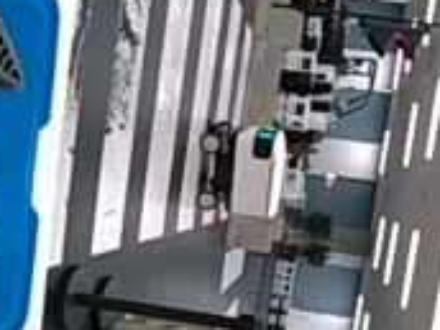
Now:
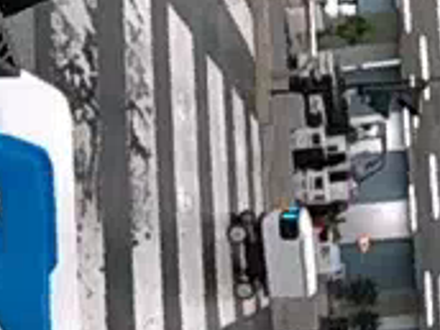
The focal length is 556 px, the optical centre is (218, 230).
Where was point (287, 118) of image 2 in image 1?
[282, 36]
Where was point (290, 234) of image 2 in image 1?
[263, 153]
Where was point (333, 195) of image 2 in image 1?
[311, 124]
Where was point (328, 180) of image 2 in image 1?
[310, 108]
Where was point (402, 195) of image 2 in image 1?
[377, 138]
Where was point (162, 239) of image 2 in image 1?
[136, 132]
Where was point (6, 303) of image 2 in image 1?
out of view
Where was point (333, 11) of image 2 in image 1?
out of view
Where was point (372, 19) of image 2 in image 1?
out of view
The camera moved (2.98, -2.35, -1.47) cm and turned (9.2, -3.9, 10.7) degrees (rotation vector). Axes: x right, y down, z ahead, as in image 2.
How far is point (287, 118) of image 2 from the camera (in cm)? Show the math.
In image 1: (282, 36)
Lens distortion: small
Corrected for the turn = (282, 36) rotated by (-9.2, 3.9, -10.7) degrees = (289, 119)
Shift in x = 289 - 287 = 2 px, too small to triangulate
Depth: about 716.4 cm
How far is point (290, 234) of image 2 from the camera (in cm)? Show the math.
In image 1: (263, 153)
Lens distortion: small
Corrected for the turn = (263, 153) rotated by (-9.2, 3.9, -10.7) degrees = (294, 232)
Shift in x = 294 - 290 = 4 px, too small to triangulate
Depth: about 473.6 cm
